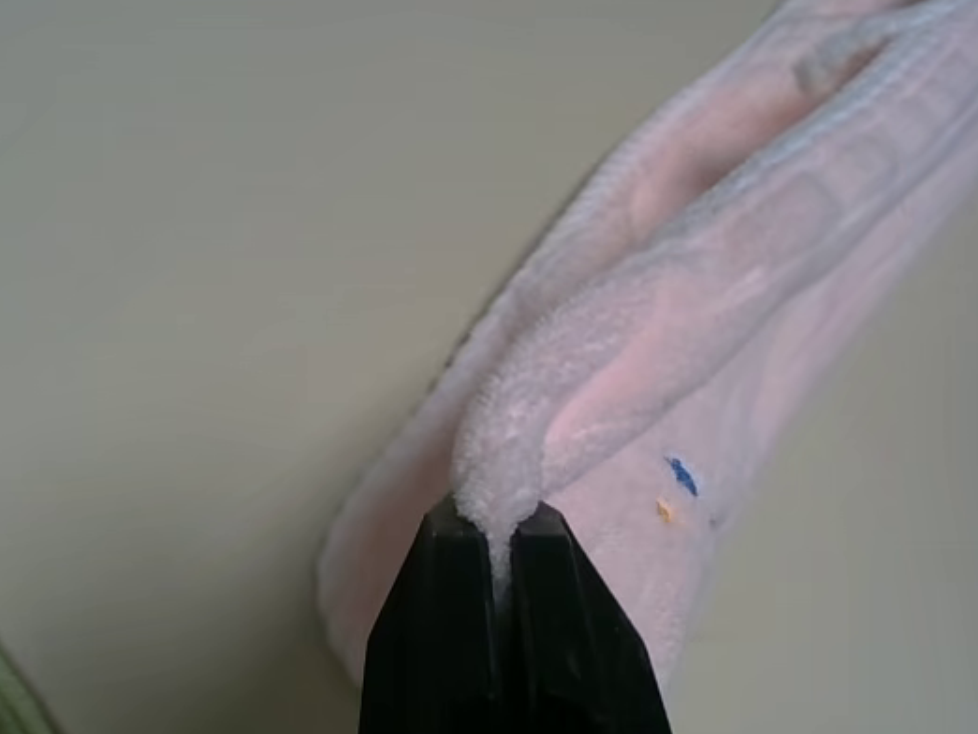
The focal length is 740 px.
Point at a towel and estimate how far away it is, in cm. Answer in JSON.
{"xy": [780, 240], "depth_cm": 20.7}
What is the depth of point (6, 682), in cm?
17.3
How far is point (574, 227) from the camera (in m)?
0.254
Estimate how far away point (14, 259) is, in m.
0.235
